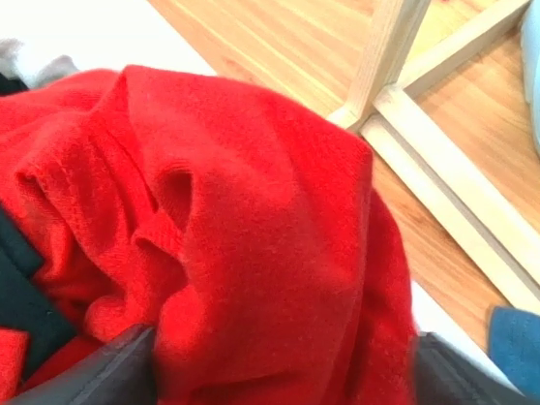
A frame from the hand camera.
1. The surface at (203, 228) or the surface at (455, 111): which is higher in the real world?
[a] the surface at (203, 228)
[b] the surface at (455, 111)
a
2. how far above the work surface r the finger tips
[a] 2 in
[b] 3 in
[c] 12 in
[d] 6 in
d
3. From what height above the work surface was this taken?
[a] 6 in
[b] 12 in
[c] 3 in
b
